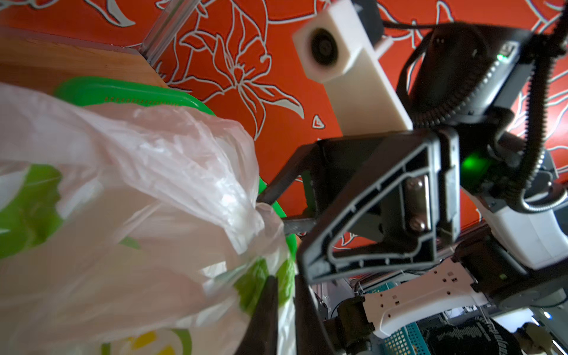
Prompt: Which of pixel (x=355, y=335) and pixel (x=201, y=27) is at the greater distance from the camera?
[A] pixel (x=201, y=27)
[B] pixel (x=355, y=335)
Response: [A] pixel (x=201, y=27)

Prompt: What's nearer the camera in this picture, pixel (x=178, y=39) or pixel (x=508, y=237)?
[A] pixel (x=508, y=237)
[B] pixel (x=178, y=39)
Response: [A] pixel (x=508, y=237)

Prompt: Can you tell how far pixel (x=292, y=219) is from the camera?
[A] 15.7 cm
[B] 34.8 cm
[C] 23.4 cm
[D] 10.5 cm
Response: [A] 15.7 cm

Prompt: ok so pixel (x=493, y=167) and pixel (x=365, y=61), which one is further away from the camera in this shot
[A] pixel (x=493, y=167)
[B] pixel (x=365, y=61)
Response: [A] pixel (x=493, y=167)

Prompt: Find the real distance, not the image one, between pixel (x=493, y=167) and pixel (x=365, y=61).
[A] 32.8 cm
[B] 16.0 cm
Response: [B] 16.0 cm

